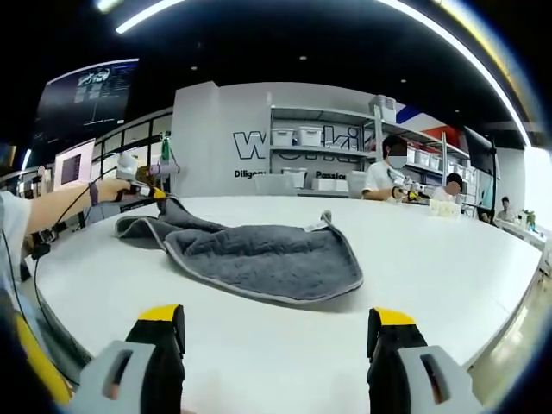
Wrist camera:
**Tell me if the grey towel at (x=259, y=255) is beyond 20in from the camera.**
No.

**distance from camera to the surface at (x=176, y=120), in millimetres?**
Around 2793mm.

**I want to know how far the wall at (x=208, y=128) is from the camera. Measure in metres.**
Around 2.927m.

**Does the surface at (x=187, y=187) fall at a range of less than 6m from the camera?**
Yes.

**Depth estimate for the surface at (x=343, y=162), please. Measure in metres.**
Around 3.281m.

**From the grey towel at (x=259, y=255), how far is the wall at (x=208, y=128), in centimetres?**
Around 344.7cm.

